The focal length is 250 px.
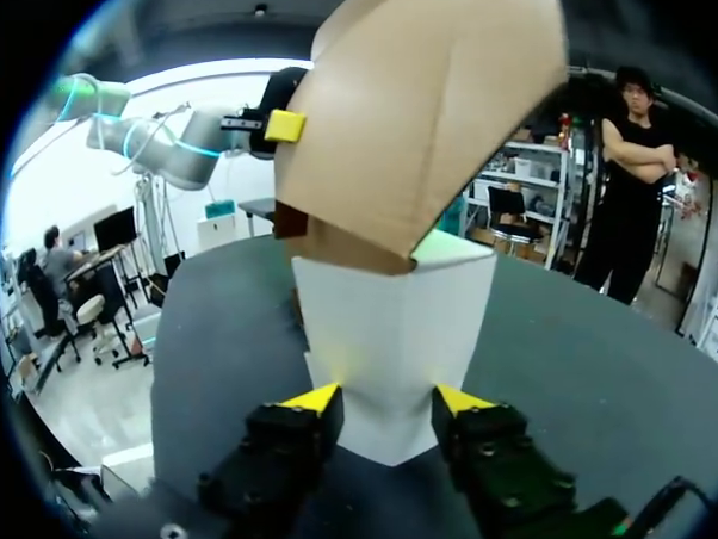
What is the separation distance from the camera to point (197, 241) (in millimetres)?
2543

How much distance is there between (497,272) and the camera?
0.43 meters

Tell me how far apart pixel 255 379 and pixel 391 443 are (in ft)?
0.47

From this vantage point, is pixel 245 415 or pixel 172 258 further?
pixel 172 258

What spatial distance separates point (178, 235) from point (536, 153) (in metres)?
4.11

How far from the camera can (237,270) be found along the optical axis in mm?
466

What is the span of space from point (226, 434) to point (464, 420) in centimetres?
17.6

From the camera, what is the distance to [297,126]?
0.510ft

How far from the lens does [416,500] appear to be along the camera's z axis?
0.320ft

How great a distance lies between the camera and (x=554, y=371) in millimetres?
180

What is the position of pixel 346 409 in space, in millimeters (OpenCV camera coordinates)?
(-8, 72, 115)

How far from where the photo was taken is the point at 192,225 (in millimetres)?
2472

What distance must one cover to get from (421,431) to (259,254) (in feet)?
1.72

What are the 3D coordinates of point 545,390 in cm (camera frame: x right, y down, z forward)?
(16.9, 10.9, 16.1)

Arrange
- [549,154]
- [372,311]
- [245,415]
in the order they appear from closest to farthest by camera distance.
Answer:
[372,311] < [245,415] < [549,154]

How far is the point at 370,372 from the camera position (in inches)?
3.73

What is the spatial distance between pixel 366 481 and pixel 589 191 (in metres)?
2.77

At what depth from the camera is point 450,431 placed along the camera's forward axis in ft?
0.23

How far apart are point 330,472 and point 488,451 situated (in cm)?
11.8

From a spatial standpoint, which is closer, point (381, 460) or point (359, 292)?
point (359, 292)

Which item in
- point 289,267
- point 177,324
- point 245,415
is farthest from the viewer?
point 289,267

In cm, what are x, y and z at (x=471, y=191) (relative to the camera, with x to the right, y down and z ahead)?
(129.1, -93.8, 261.5)

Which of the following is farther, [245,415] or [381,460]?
[245,415]
